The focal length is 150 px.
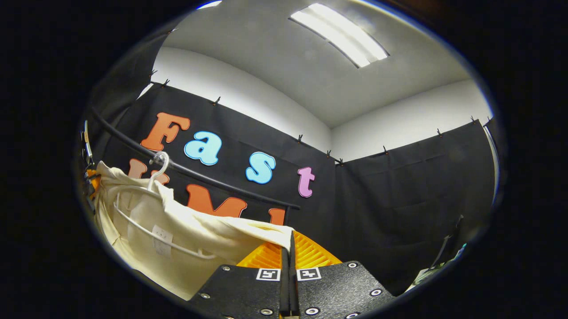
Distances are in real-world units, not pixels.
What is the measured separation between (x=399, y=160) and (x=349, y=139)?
1.163 metres

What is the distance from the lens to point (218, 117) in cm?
93.4

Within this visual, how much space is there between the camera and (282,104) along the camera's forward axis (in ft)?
6.605

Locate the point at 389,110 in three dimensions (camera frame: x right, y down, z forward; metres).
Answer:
(1.621, -0.933, 1.622)

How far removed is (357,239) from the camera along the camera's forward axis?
917mm

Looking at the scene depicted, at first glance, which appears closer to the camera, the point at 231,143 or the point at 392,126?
the point at 231,143

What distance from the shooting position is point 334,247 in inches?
39.36

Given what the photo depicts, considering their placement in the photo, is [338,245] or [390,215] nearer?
[390,215]

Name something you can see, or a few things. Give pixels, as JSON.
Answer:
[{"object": "garment", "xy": [147, 221]}]

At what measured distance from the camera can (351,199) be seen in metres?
1.172

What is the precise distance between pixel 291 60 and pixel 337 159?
1.596 metres

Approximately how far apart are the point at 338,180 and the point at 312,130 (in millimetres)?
1240

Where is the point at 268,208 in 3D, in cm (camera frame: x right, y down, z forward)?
(-11.5, 36.8, 95.0)

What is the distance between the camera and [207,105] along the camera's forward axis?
0.910 meters

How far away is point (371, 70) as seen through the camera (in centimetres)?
119.9

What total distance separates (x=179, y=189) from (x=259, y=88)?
72.86 inches

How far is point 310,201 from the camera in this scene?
113.5 cm

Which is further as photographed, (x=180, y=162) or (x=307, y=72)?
(x=307, y=72)
